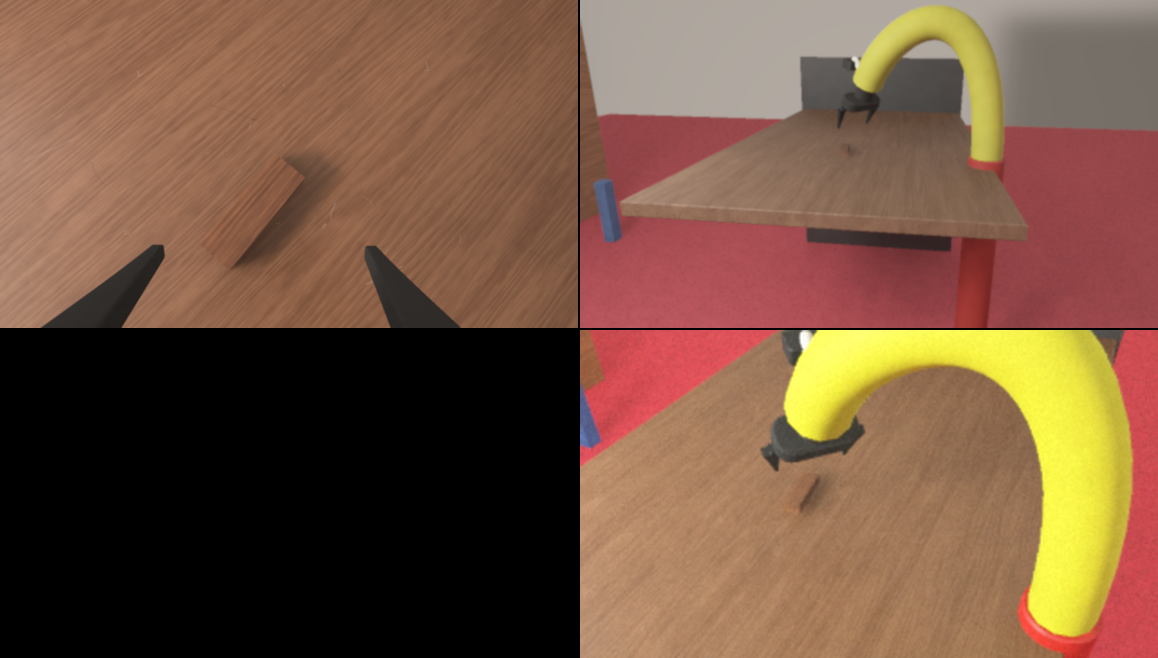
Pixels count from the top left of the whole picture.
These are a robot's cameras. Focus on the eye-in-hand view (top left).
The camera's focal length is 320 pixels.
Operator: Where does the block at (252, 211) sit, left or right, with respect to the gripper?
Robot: For the block at (252, 211), it's left.
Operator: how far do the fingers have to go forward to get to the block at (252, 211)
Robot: Close to 2.5 in.
